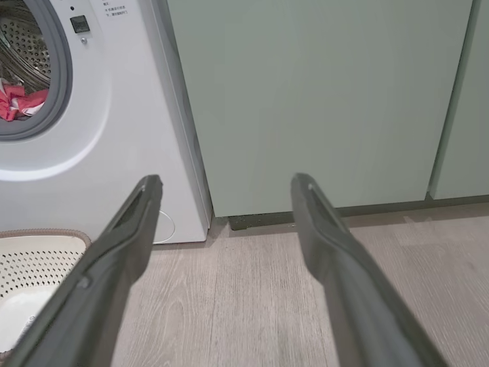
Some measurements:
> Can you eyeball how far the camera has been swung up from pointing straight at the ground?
52°
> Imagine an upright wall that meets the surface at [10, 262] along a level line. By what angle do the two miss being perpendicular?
80°
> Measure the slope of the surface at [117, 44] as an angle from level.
88°
